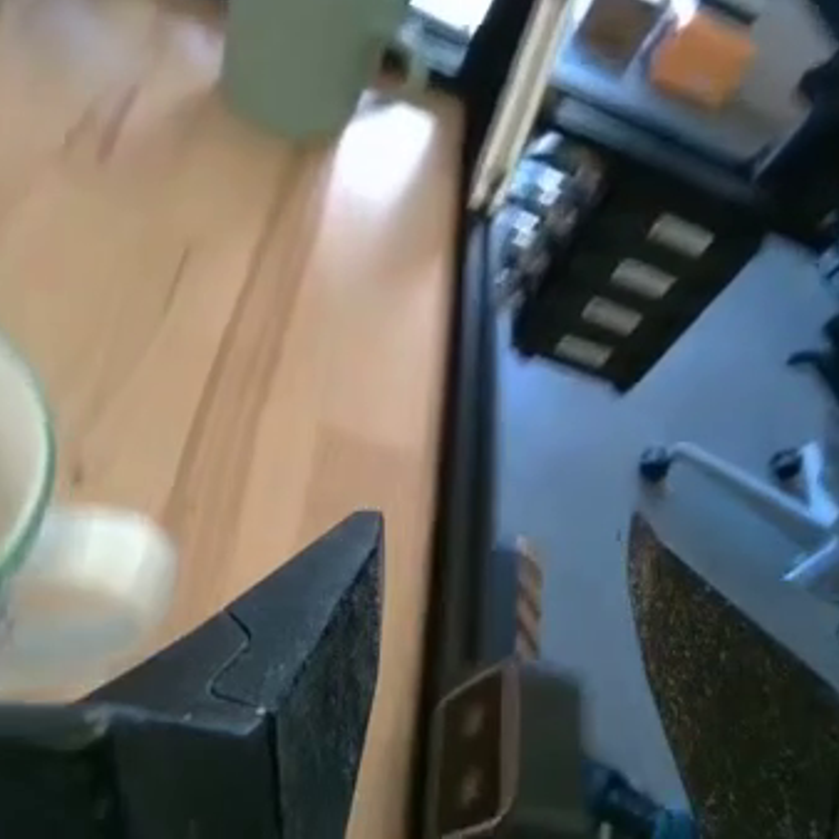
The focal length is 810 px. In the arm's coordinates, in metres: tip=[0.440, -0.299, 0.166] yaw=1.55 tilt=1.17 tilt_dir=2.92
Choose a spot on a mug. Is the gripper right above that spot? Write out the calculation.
Mug: pixel (318, 8)
Going straight down, the gripper lands: below the image
Offset right in the image ~ -0.037 m
Offset up in the image ~ 0.326 m
Image right, in the arm's axes = (cos(yaw), sin(yaw)) = (cos(1.55), sin(1.55)) = (0.021, 1.000)
Image up, in the arm's axes = (-sin(yaw), cos(yaw)) = (-1.000, 0.021)
Move = offset right * image right + offset up * image up = -0.037 * (0.021, 1.000) + 0.326 * (-1.000, 0.021) = (-0.327, -0.030) m
Goal = tip + move = (0.440, -0.299) + (-0.327, -0.030) = (0.113, -0.329) m
Length of the move = sqrt((-0.327)**2 + (-0.030)**2) = 0.328 m
Lined up (within 0.02 m)? 0.328 >= 0.02, so no
